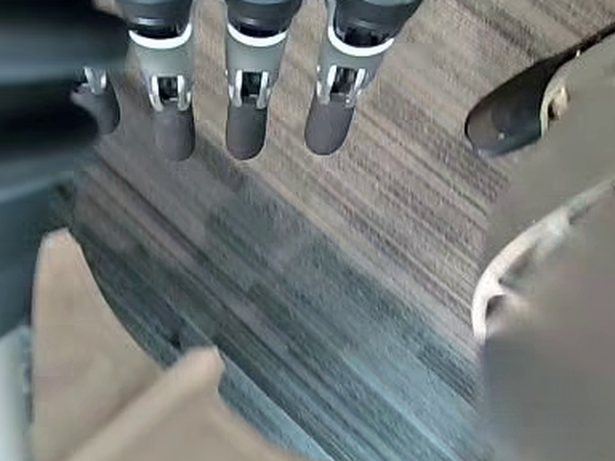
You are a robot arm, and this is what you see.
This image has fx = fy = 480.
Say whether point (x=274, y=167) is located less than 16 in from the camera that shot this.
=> nope
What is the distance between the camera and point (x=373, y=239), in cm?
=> roughly 62.6 cm
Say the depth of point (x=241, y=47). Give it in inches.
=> roughly 5.7 in
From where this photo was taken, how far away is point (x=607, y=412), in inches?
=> roughly 4.9 in
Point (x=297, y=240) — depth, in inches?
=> roughly 25.7 in
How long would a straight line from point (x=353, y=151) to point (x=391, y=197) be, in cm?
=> roughly 7.2 cm
